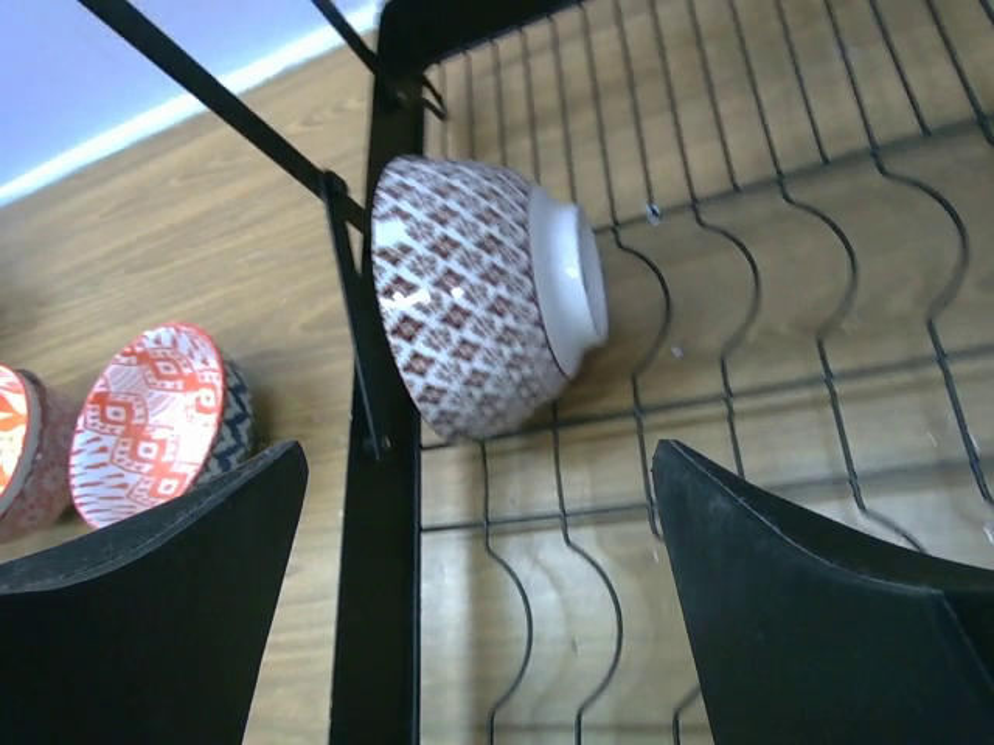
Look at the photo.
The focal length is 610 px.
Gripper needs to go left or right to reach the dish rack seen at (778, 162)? Relative to my fingers, the dish rack is on my right.
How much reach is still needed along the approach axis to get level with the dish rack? Measured along the approach axis, the fingertips are short of the dish rack by 173 millimeters.
